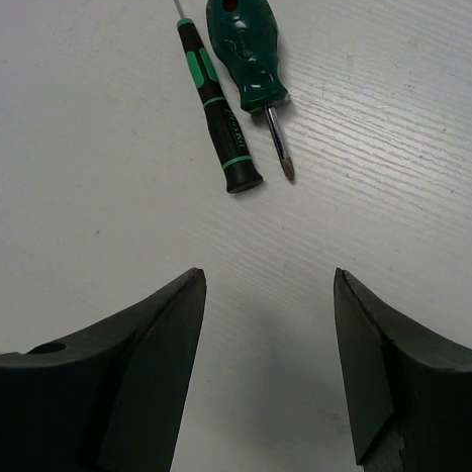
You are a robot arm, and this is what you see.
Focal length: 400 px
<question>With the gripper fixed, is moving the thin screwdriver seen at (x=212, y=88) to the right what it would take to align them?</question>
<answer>Yep.</answer>
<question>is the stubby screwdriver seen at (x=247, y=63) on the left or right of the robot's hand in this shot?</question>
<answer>left</answer>
